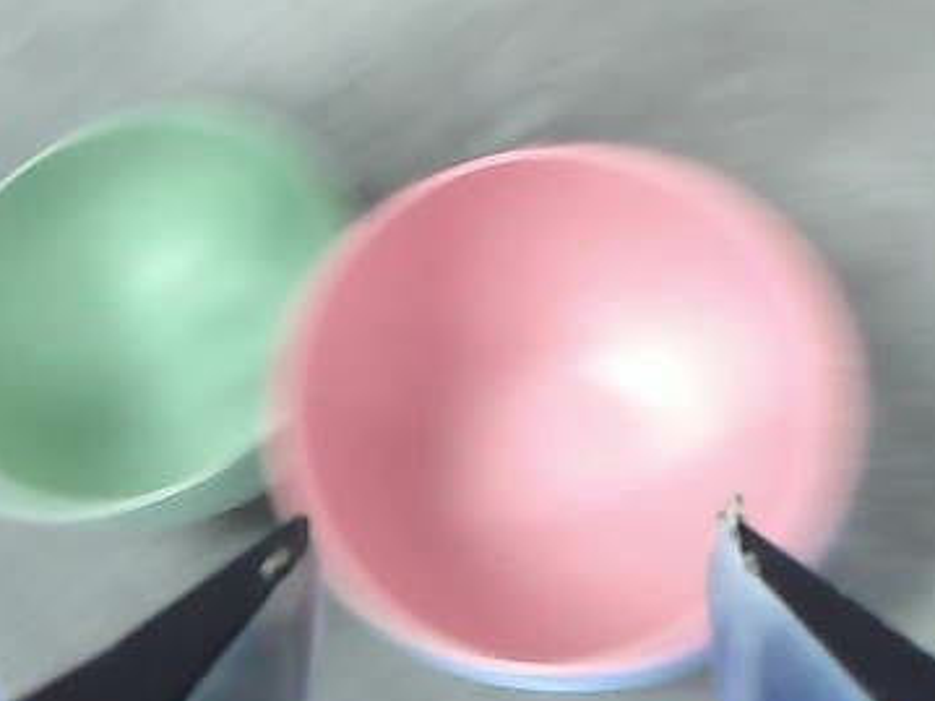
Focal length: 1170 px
the green bowl at (97, 316) or the red bowl at (566, 347) closer to end-of-arm tool:
The red bowl
